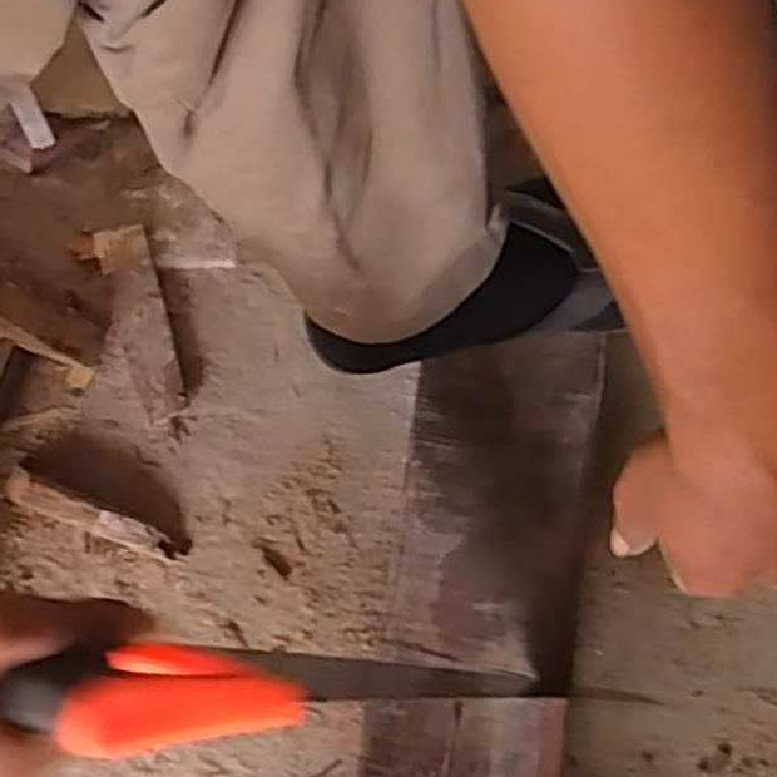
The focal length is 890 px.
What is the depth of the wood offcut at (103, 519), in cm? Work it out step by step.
Edges: (6, 479), (179, 559)
Real span: about 13.7 cm
Span in the image = sqrt((179 - 6)^2 + (559 - 479)^2) = 191 px
Depth = focal length * real span / span in the image = 890 * 13.7 / 191 = 63.8 cm
